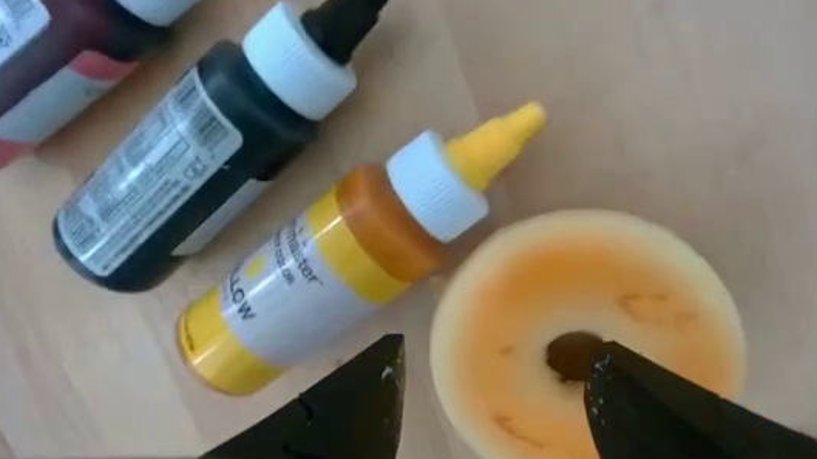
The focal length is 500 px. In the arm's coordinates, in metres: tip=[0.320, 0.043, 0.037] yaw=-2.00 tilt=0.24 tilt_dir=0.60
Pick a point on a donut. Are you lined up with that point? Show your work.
Donut: pixel (583, 278)
Spot straight below the gripper: (509, 323)
Offset right in the picture ≈ 0.018 m
Offset up in the picture ≈ 0.014 m
Picture right, in the arm's axes = (cos(yaw), sin(yaw)) = (cos(-2.00), sin(-2.00)) = (-0.416, -0.909)
Picture up, in the arm's axes = (-sin(yaw), cos(yaw)) = (0.909, -0.416)
Move = offset right × picture right + offset up × picture up = 0.018 × (-0.416, -0.909) + 0.014 × (0.909, -0.416) = (0.005, -0.022) m
Target = tip + move = (0.320, 0.043) + (0.005, -0.022) = (0.325, 0.021) m
Distance to move = √(0.005² + (-0.022)²) = 0.023 m
Lined up (within 0.02 m)? 0.023 ≥ 0.02, so no
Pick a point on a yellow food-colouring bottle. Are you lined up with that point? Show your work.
Yellow food-colouring bottle: pixel (339, 263)
Spot straight below the gripper: (509, 323)
Offset right in the picture ≈ -0.044 m
Offset up in the picture ≈ 0.015 m
Picture right, in the arm's axes = (cos(yaw), sin(yaw)) = (cos(-2.00), sin(-2.00)) = (-0.416, -0.909)
Picture up, in the arm's axes = (-sin(yaw), cos(yaw)) = (0.909, -0.416)
Move = offset right × picture right + offset up × picture up = -0.044 × (-0.416, -0.909) + 0.015 × (0.909, -0.416) = (0.032, 0.034) m
Target = tip + move = (0.320, 0.043) + (0.032, 0.034) = (0.352, 0.077) m
Distance to move = √(0.032² + 0.034²) = 0.047 m
Lined up (within 0.02 m)? 0.047 ≥ 0.02, so no
